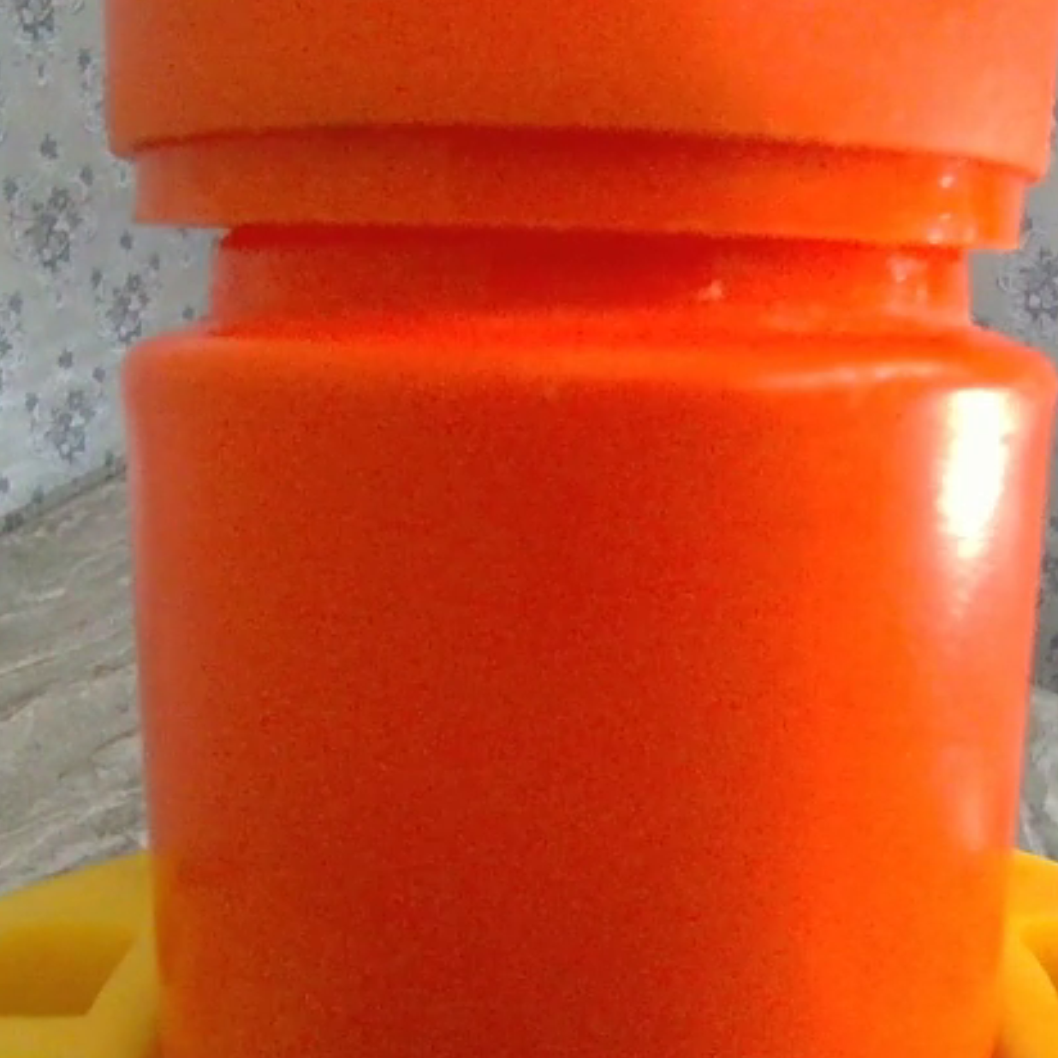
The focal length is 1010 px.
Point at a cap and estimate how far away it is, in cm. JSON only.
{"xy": [573, 8], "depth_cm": 4.3}
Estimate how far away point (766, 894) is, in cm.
5.0
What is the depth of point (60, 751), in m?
0.461
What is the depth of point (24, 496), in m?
0.634
